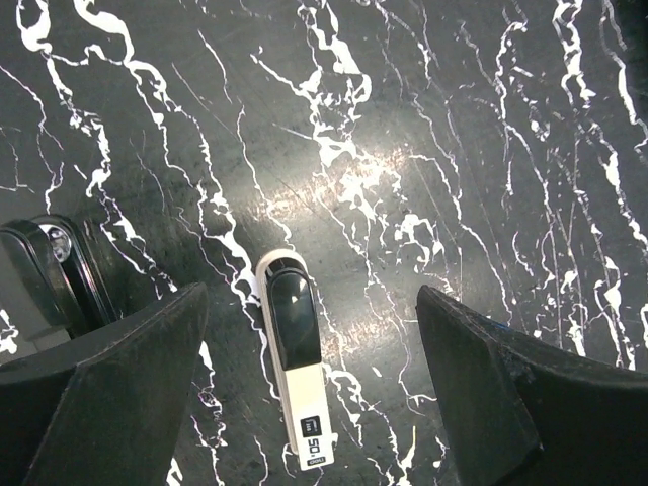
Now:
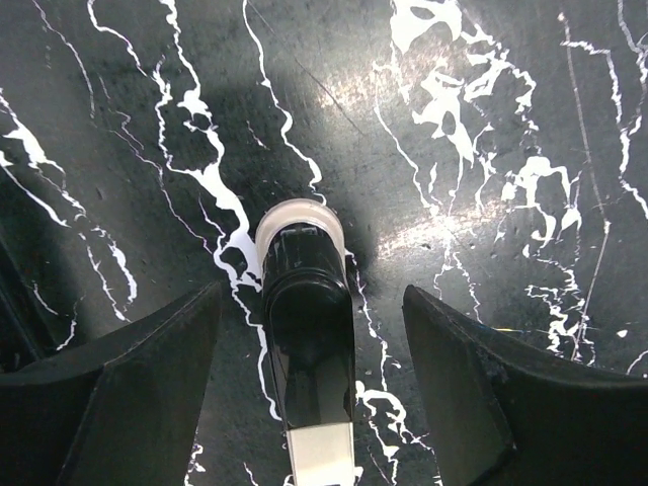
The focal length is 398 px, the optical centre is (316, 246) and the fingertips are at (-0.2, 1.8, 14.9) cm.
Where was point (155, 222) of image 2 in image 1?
[196, 267]
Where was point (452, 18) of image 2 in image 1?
[351, 149]
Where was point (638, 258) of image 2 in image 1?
[483, 269]
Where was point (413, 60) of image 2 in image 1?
[333, 170]
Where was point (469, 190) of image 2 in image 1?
[375, 236]
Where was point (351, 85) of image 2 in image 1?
[303, 184]
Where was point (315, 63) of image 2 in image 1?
[282, 175]
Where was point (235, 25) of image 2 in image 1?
[240, 160]
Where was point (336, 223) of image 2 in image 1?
[302, 260]
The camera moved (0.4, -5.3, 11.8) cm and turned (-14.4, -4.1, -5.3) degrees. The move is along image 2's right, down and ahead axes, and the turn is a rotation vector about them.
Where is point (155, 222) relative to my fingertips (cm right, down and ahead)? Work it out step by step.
In image 1: (196, 267)
Lens distortion: small
With the camera's turn undone = (196, 267) rotated by (14.4, 4.1, 5.3) degrees = (228, 157)
Parallax in x = 228 - 155 = 73 px
Pixels from centre = 228 - 316 = -88 px
Depth = (focal length × move right - pixels from centre × move ahead) / parallax = (398 × 0.4 - (-88) × 11.8) / 73 = (159.2 - (-1038.4)) / 73 = 1197.6 / 73 = 16.4 cm
Right of the camera = (x - centre x) × depth / focal length = (155 - 316) × 16.4 / 398 = -6.6 cm
Down from the camera = (y - centre y) × depth / focal length = (222 - 246) × 16.4 / 398 = -1.0 cm
Offset = (right, down, depth) - fingertips = (-6.6, -1.0, 16.4) - (-0.2, 1.8, 14.9) = (-6.4, -2.8, 1.5) cm
Would the fingertips close on that exact spot? no
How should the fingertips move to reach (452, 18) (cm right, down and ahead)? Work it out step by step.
In image 1: (351, 149)
Lens distortion: small
With the camera's turn undone = (351, 149) rotated by (14.4, 4.1, 5.3) degrees = (400, 38)
Parallax in x = 400 - 452 = -52 px
Pixels from centre = 400 - 316 = 84 px
Depth = (focal length × move right - pixels from centre × move ahead) / parallax = (398 × 0.4 - 84 × 11.8) / (-52) = (159.2 - 991.2) / (-52) = -832 / (-52) = 16.0 cm
Right of the camera = (x - centre x) × depth / focal length = (452 - 316) × 16.0 / 398 = 5.5 cm
Down from the camera = (y - centre y) × depth / focal length = (18 - 246) × 16.0 / 398 = -9.2 cm
Offset = (right, down, depth) - fingertips = (5.5, -9.2, 16.0) - (-0.2, 1.8, 14.9) = (5.7, -11.0, 1.1) cm
Would the fingertips close on that exact spot? no
